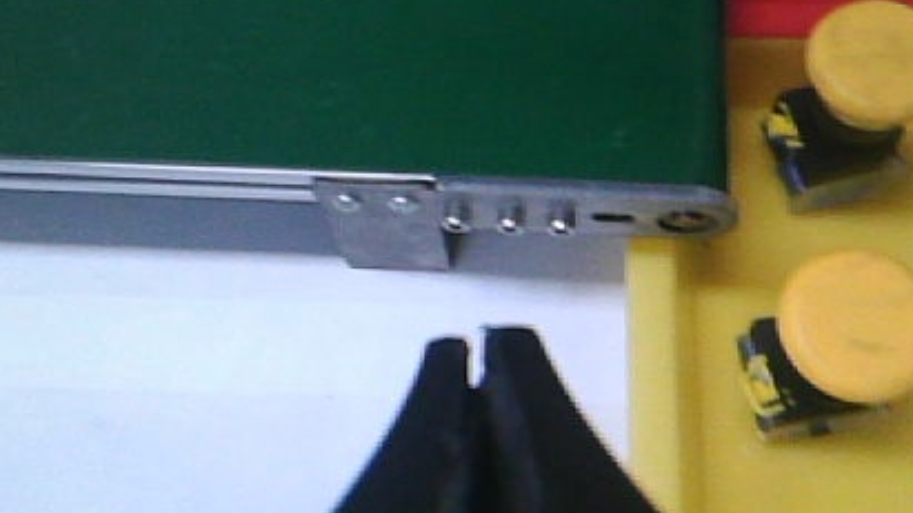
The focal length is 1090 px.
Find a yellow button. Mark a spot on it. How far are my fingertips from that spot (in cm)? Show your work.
Where the fingertips would meet: at (501, 421), depth ≈ 11.7 cm
Yellow button: at (858, 318), depth ≈ 26.3 cm
Ahead = object depth - fingertip depth = 26.3 - 11.7 = 14.6 cm
Right of the fingertips ≈ 8.9 cm
Down from the fingertips ≈ 1.5 cm
Straight-line distance = √(ahead² + right² + down²) = √(14.6² + 8.9² + 1.5²) = 17.2 cm
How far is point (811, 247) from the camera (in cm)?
35.0
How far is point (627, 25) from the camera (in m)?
0.310
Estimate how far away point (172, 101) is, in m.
0.306
